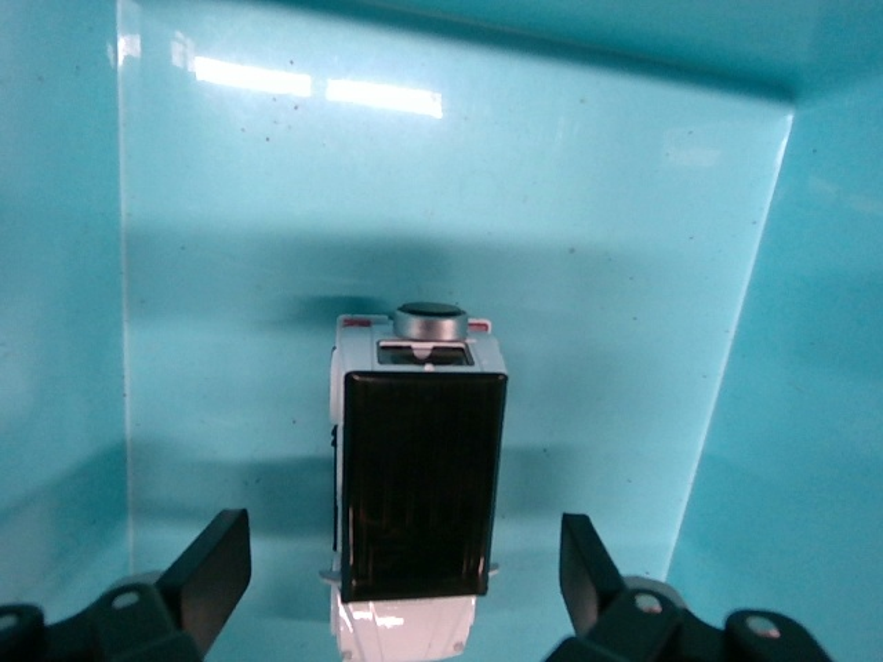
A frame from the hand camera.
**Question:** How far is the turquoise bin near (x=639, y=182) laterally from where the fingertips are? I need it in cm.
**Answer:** 7.8 centimeters to the right

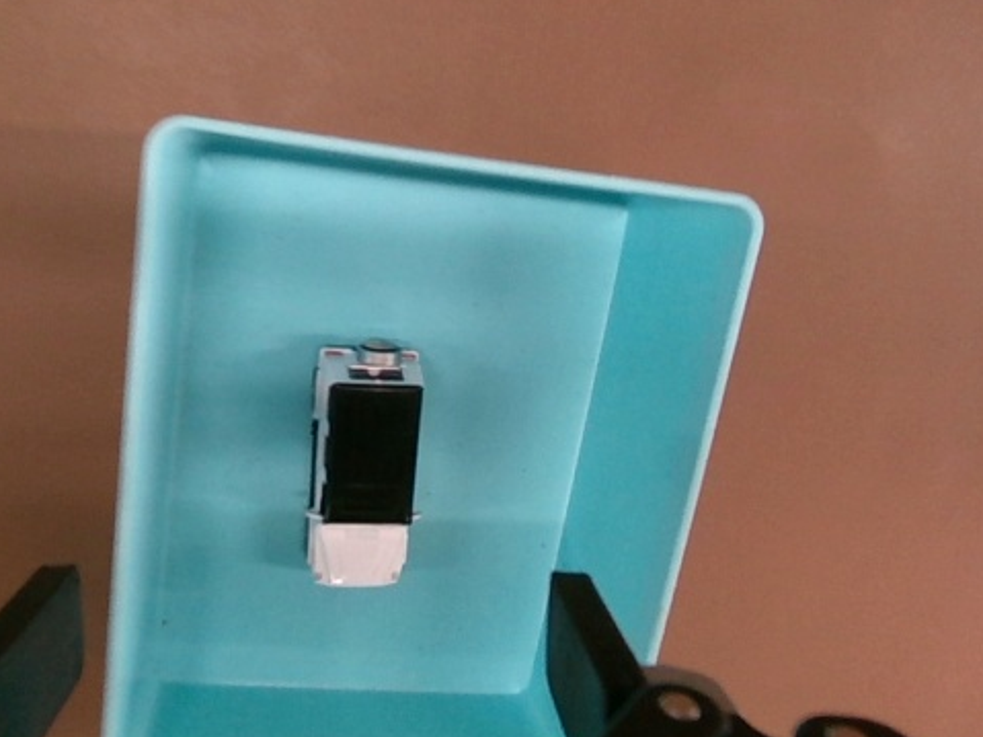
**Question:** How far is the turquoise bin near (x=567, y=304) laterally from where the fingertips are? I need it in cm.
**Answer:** 11.5 centimeters to the right

